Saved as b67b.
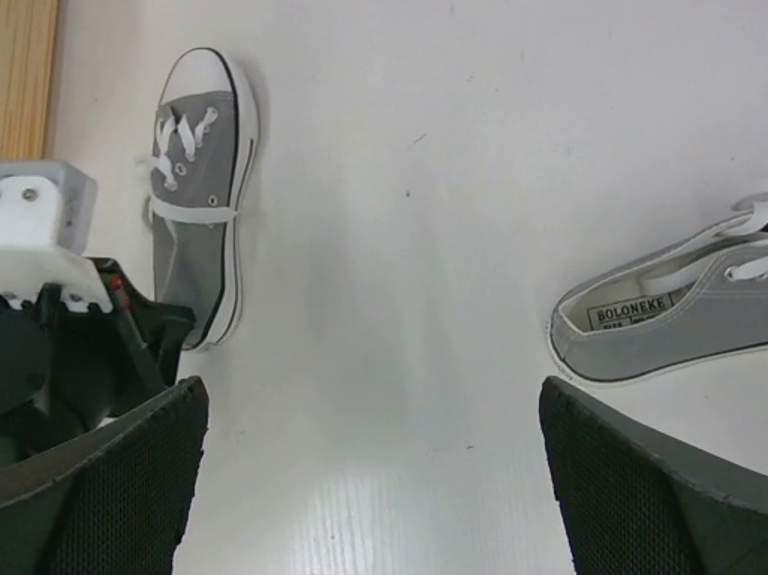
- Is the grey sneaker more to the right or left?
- left
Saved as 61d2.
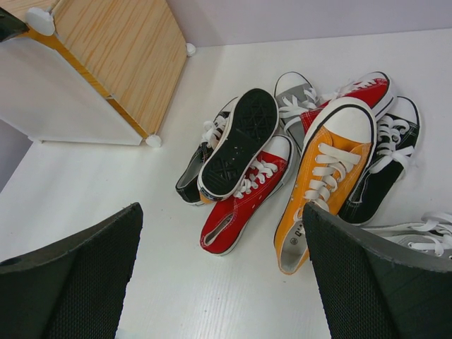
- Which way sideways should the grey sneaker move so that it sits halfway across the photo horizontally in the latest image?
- left
